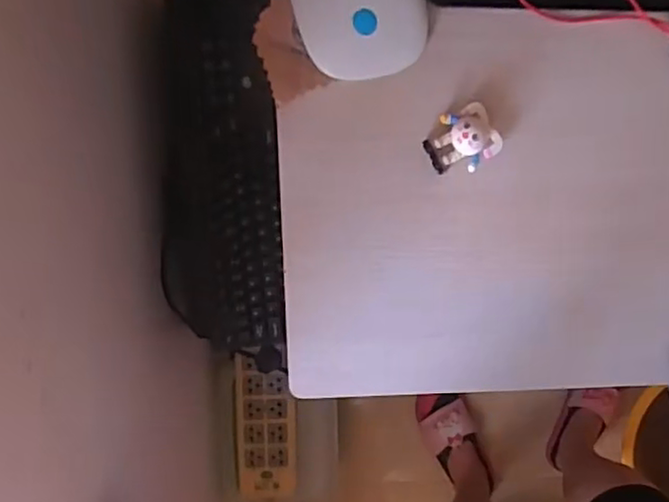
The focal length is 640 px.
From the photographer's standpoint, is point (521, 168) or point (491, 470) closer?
point (521, 168)

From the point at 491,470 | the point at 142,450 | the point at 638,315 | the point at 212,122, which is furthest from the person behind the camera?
the point at 491,470

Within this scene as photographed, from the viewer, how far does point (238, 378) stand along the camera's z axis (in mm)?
1072

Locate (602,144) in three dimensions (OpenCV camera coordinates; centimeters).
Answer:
(24.6, -9.8, 57.8)

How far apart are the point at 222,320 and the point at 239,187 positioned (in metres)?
0.165

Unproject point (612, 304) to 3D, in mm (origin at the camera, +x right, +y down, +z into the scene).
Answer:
(262, 48, 574)

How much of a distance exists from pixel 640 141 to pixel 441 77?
19.0 centimetres

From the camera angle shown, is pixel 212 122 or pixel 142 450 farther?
pixel 142 450

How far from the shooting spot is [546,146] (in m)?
0.585

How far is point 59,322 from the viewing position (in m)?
0.630

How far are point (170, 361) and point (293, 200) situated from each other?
1.929 feet

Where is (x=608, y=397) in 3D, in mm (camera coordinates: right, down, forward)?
(530, 281, 1160)

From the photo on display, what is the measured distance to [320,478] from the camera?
1.090 m

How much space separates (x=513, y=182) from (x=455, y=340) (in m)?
0.157

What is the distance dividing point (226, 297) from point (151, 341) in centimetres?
27.2

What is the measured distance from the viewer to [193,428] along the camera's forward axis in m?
1.110

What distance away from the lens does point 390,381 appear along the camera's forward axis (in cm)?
59.8

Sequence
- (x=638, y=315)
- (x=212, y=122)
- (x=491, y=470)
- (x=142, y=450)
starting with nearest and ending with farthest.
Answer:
(x=638, y=315)
(x=212, y=122)
(x=142, y=450)
(x=491, y=470)

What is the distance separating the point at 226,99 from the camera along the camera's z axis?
83.2 centimetres

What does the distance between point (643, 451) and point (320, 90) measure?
112.9cm

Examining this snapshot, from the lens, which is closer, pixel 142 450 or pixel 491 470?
pixel 142 450

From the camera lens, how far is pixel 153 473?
1.056 m

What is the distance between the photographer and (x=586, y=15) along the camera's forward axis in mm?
566
